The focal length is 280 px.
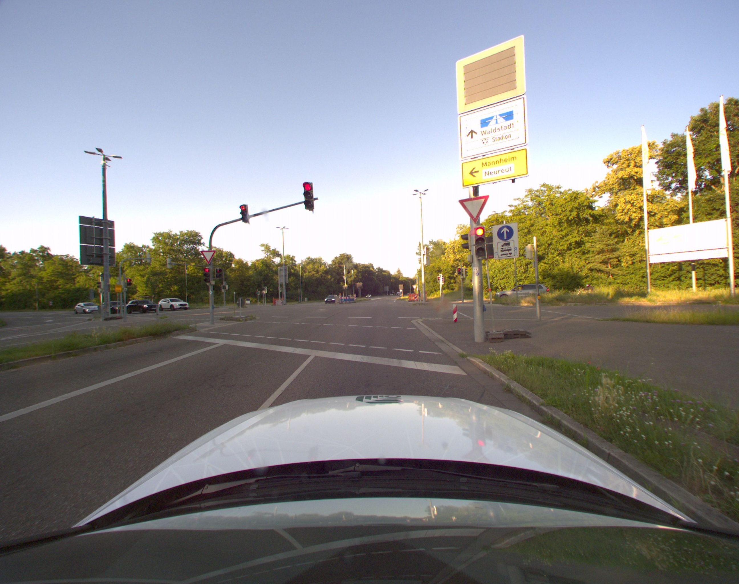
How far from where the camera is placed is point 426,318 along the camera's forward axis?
46.8 ft

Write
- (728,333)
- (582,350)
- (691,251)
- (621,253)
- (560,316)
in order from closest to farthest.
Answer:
(582,350) < (728,333) < (560,316) < (691,251) < (621,253)

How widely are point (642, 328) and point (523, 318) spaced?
4356mm

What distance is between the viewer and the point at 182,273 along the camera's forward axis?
69.2 meters

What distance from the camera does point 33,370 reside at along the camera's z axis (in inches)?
235

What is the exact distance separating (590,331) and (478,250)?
4.36 m

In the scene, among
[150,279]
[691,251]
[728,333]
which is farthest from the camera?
[150,279]

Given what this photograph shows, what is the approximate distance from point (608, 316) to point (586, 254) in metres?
37.2

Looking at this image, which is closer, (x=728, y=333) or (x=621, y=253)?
(x=728, y=333)

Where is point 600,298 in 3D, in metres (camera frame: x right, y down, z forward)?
(14.54, 0.53, 17.83)

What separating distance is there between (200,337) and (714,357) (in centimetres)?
1357

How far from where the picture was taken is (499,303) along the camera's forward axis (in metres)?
22.0

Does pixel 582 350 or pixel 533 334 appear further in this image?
pixel 533 334

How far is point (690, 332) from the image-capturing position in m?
7.25

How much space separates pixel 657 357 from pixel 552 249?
4215cm

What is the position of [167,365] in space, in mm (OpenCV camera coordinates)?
(-4577, 1626, 6104)

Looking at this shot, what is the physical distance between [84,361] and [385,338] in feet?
25.3

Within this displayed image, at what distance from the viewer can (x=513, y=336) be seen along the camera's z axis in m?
7.94

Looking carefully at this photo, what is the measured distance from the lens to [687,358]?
201 inches

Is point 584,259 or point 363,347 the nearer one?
point 363,347

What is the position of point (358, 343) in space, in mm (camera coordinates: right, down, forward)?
(-486, 1538, 8114)

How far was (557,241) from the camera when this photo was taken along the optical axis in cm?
4547

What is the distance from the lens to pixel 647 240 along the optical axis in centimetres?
1786
